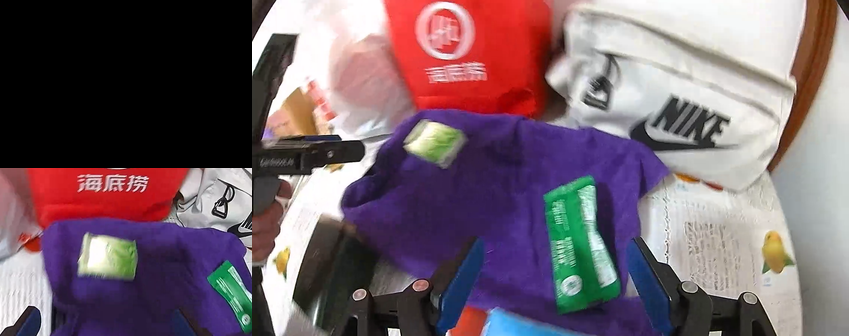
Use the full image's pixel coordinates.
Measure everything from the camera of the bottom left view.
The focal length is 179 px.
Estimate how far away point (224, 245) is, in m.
0.286
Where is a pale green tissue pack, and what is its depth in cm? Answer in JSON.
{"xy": [107, 261], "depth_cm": 22.6}
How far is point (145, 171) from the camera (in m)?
0.214
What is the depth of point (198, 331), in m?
0.080
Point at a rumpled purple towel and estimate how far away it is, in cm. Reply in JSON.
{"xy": [126, 314], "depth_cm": 22.0}
